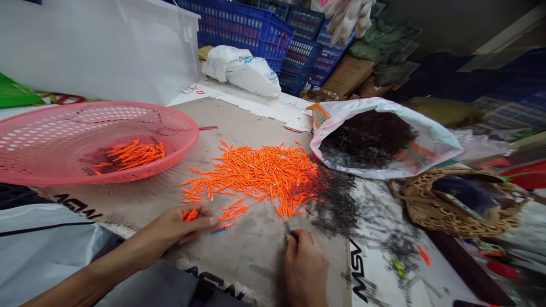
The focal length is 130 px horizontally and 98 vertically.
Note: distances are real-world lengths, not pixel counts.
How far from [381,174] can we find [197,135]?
0.59 m

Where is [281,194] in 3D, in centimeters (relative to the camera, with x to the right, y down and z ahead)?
(4.0, 15.5, 36.4)

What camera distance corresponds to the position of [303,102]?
1093mm

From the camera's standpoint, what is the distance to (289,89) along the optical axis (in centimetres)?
209.7

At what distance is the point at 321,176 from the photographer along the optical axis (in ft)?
1.41

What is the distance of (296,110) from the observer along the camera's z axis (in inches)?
34.54

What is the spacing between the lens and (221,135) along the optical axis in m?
0.50

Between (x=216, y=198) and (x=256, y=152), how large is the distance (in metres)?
0.22

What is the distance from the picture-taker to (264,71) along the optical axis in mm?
762

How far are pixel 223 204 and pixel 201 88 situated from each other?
0.83 metres

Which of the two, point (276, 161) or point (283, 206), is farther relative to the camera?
point (276, 161)

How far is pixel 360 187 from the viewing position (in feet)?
1.49

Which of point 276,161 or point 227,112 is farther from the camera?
point 227,112

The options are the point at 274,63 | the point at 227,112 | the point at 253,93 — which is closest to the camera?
the point at 227,112

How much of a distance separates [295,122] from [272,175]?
452 millimetres

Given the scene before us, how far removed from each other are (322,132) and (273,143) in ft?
0.61

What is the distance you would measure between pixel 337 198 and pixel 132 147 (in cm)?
57.6

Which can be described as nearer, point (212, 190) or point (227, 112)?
point (212, 190)

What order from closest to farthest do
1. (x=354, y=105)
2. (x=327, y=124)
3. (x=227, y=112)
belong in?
1. (x=327, y=124)
2. (x=354, y=105)
3. (x=227, y=112)

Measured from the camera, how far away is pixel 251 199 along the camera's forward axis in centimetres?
33.7

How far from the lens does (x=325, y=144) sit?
0.55m

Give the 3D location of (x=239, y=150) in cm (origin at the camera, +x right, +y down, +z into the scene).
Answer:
(-9.2, -0.6, 45.1)

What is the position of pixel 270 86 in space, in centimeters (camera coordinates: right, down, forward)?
(2.2, -48.9, 75.2)
